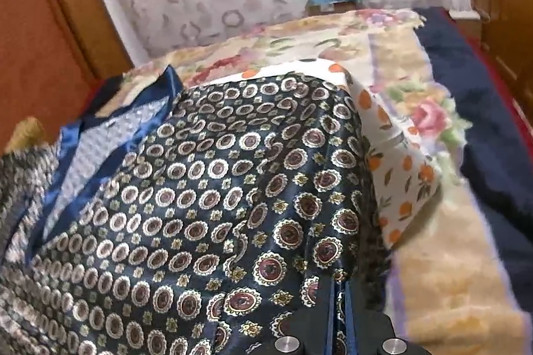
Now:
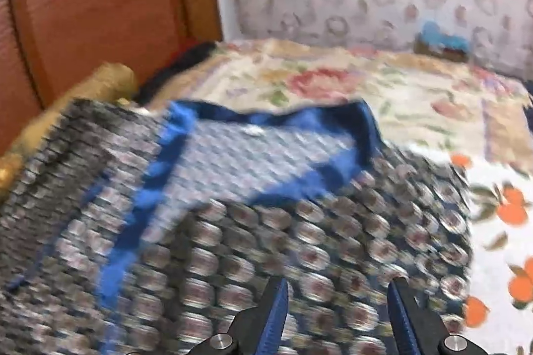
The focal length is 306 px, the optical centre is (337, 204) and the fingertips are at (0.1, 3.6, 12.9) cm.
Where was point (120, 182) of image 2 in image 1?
[38, 196]
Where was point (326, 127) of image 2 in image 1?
[155, 96]
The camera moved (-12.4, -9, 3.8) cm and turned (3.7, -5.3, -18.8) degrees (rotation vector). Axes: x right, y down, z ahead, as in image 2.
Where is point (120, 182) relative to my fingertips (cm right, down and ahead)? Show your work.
Same point in image 1: (38, 196)
Lens distortion: too large to triangulate
Estimated depth: about 24.2 cm
Right of the camera: about -21.1 cm
Down from the camera: about -2.2 cm
From the fingertips = (right, down, depth) - fingertips = (-21.1, -2.2, 24.2) - (0.1, 3.6, 12.9) = (-21.2, -5.8, 11.3) cm
Would closing now pinch that exact spot? no
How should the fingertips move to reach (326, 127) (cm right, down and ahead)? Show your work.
Same point in image 1: (155, 96)
Lens distortion: too large to triangulate
Estimated depth: about 27.4 cm
Right of the camera: about -1.0 cm
Down from the camera: about -7.1 cm
From the fingertips = (right, down, depth) - fingertips = (-1.0, -7.1, 27.4) - (0.1, 3.6, 12.9) = (-1.1, -10.7, 14.5) cm
Would closing now pinch that exact spot? no
